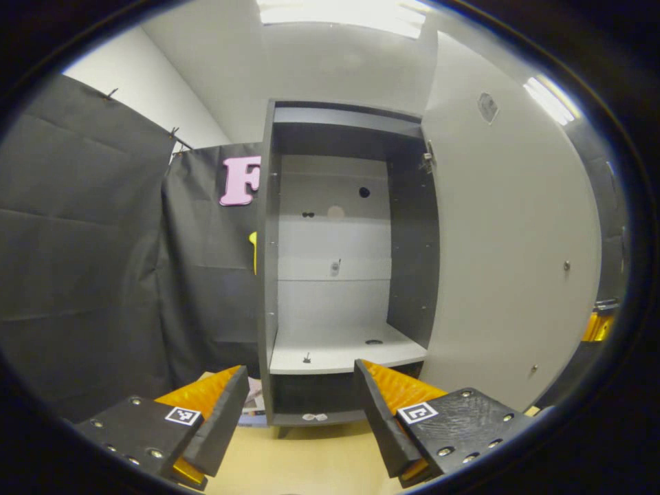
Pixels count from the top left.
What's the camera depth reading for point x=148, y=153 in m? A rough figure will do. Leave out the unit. 0.83
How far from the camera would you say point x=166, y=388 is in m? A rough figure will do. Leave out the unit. 0.71
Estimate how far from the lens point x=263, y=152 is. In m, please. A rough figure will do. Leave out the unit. 0.41
